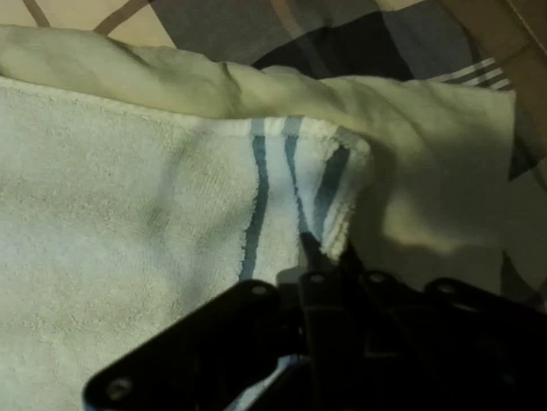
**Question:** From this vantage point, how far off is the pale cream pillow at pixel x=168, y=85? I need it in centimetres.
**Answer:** Around 23.4 cm.

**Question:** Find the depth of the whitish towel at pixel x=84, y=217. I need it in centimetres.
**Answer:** Estimated at 21.9 cm.

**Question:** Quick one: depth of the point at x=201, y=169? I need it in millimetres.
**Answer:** I'd say 212 mm.

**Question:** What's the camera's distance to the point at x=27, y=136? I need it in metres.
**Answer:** Somewhere near 0.231 m.

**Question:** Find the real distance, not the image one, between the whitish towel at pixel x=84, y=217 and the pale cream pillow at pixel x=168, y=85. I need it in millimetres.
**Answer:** It's about 87 mm.

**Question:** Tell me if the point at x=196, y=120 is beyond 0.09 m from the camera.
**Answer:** Yes.

